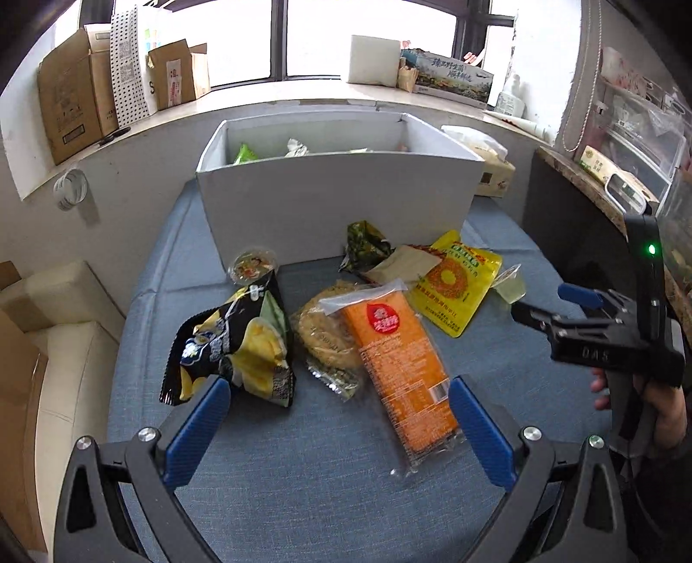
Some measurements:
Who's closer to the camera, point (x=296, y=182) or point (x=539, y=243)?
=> point (x=296, y=182)
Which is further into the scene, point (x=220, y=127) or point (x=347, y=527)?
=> point (x=220, y=127)
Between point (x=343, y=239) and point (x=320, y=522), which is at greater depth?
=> point (x=343, y=239)
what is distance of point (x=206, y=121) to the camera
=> 350 mm
